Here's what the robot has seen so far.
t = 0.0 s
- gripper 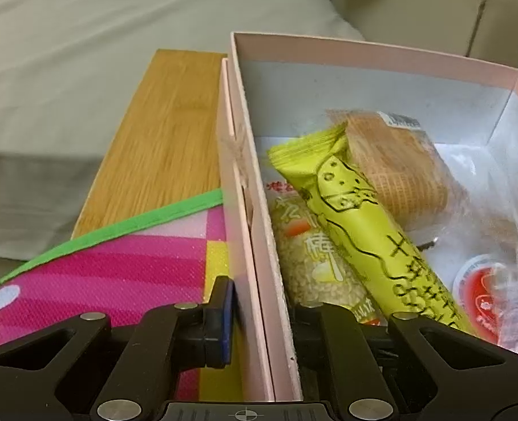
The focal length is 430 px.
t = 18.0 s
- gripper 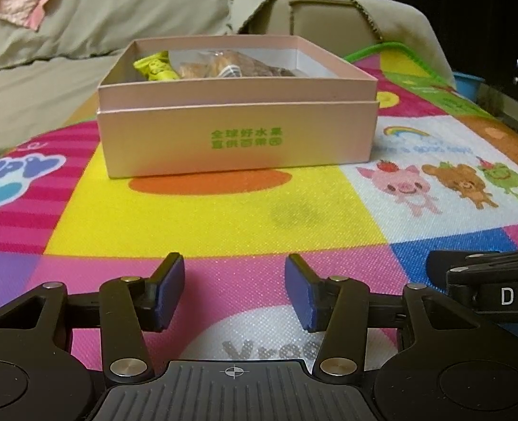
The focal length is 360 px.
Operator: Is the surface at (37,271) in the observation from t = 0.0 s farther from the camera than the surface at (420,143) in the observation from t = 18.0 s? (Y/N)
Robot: N
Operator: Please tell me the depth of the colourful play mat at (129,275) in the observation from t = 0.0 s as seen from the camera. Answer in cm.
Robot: Approximately 17.3 centimeters
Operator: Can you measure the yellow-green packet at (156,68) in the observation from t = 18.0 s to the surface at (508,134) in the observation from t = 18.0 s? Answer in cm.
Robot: Approximately 39.6 centimeters
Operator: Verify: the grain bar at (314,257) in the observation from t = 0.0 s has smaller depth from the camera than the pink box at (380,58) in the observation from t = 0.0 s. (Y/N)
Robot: Y
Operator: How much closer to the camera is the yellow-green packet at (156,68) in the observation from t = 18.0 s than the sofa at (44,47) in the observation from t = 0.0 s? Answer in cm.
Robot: 17.4 centimeters
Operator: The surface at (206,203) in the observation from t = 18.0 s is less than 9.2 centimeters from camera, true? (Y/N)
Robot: N
